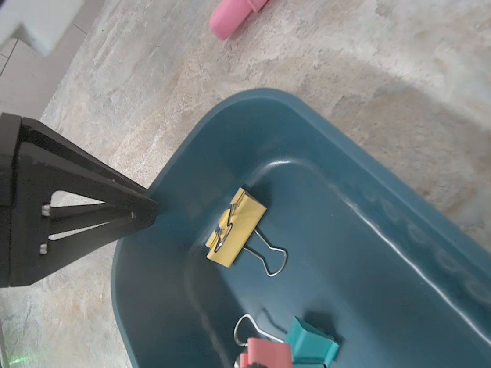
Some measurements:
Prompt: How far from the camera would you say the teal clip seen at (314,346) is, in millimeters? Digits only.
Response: 170

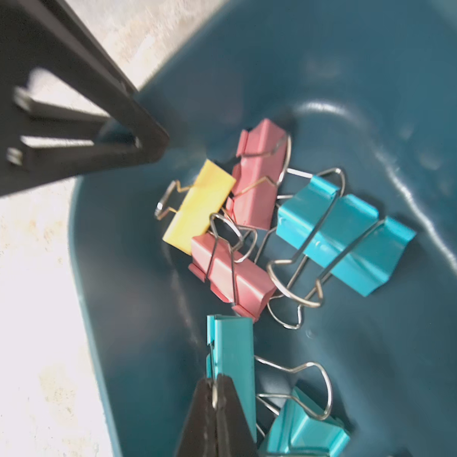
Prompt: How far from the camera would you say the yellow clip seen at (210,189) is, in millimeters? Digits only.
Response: 147

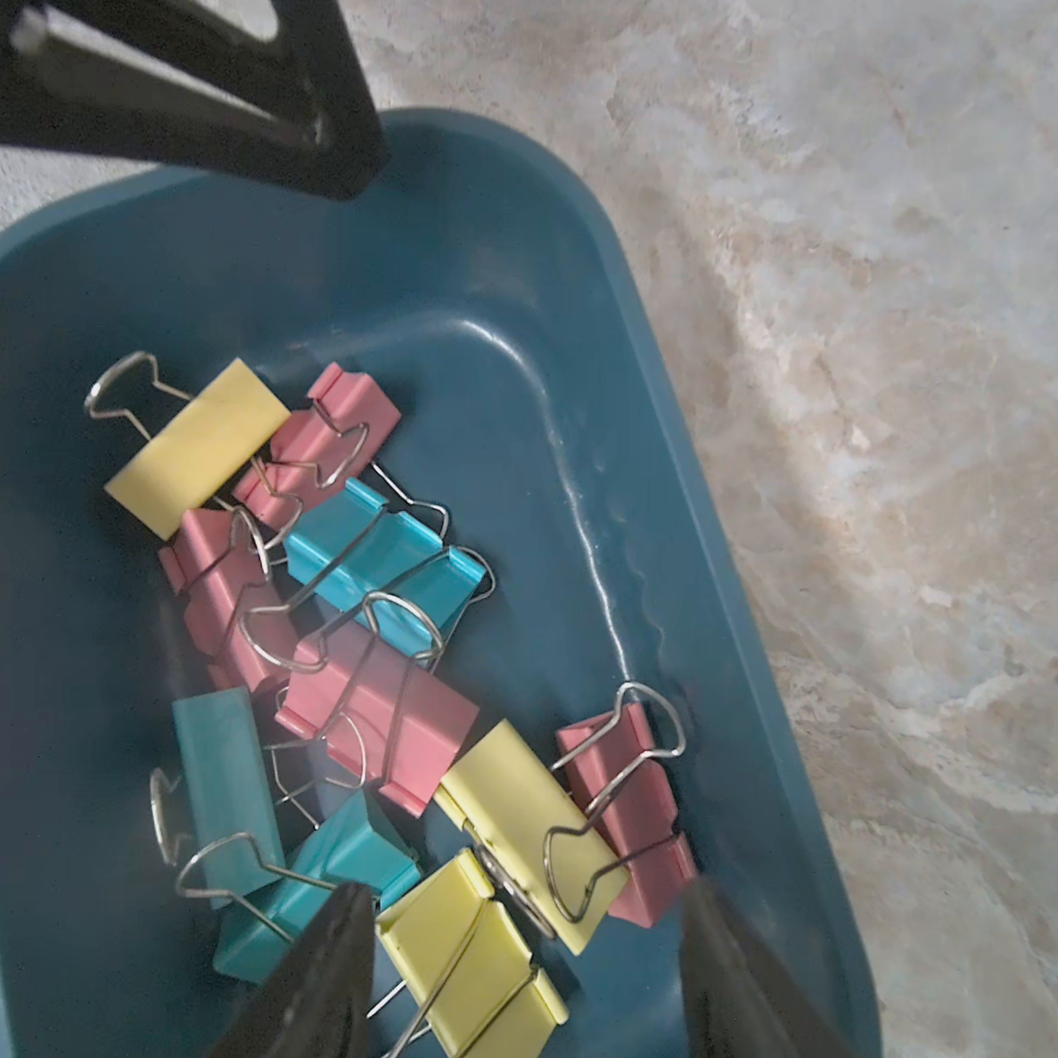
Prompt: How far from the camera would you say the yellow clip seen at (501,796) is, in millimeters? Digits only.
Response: 156

